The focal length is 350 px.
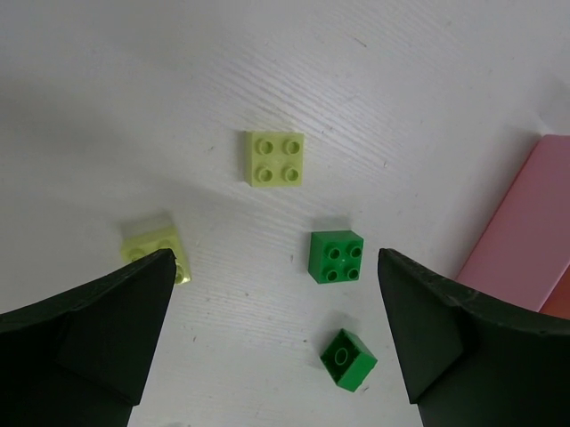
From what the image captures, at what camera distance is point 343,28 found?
0.693ft

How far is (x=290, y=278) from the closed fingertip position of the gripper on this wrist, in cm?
10.6

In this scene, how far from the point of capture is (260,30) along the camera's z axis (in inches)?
7.77

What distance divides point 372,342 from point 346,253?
0.106 m

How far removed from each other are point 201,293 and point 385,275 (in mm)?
137

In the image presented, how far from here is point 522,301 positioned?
0.247 m

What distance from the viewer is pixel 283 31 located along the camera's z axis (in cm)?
20.1

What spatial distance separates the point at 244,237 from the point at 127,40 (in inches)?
5.07

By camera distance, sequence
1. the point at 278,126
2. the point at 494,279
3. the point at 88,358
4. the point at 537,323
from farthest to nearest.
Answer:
the point at 494,279, the point at 278,126, the point at 88,358, the point at 537,323

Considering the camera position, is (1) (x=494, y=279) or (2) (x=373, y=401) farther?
(2) (x=373, y=401)

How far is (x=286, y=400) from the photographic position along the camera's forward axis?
28.4 centimetres

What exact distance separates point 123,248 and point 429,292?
0.534 feet

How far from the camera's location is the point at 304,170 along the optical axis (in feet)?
0.757

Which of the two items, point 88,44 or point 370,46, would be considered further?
point 370,46

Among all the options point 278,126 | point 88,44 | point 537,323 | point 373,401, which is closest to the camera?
point 537,323

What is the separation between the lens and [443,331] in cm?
8.8

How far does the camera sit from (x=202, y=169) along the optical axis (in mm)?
210

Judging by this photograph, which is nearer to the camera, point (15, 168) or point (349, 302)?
point (15, 168)

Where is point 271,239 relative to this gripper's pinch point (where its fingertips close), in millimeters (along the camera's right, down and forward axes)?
(-5, -2, 88)

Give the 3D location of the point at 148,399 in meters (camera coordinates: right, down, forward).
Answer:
(-0.098, 0.128, 0.244)

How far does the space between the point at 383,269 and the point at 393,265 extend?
0.015m

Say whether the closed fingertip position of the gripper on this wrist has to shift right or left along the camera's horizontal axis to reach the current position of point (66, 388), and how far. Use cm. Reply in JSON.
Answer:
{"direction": "left", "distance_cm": 4.6}

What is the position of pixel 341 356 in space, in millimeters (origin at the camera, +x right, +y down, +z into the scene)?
(41, 106, 267)

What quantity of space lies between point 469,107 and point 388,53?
80mm

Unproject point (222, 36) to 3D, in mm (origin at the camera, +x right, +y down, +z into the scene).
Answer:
(-36, -101, 192)

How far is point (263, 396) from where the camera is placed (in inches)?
10.83

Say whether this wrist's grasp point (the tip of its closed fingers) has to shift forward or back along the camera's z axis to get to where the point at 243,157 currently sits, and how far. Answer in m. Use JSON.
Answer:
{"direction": "forward", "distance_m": 0.066}
